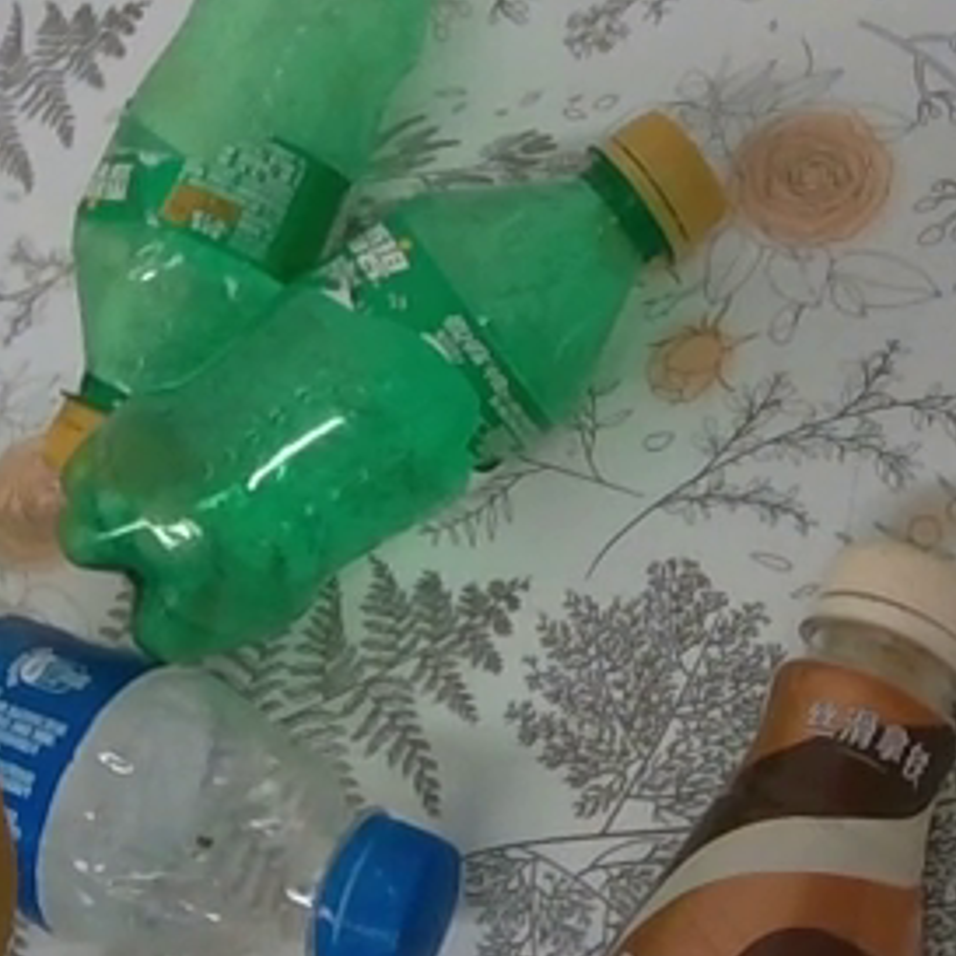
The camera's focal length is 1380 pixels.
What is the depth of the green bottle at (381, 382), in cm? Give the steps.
True span ≈ 15.1 cm
Edges: (129, 572), (695, 147)
Apparent span = √((695 - 129)² + (572 - 147)²) = 708 px
Distance from the camera = focal length × true span / apparent span = 1380 × 15.1 / 708 = 29.4 cm
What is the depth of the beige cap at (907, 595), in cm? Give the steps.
True span ≈ 1.7 cm
Edges: (893, 635), (923, 553)
Apparent span = √((923 - 893)² + (635 - 553)²) = 87 px
Distance from the camera = focal length × true span / apparent span = 1380 × 1.7 / 87 = 27.0 cm
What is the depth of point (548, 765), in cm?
29.7
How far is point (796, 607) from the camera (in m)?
0.30
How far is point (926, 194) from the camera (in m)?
0.33
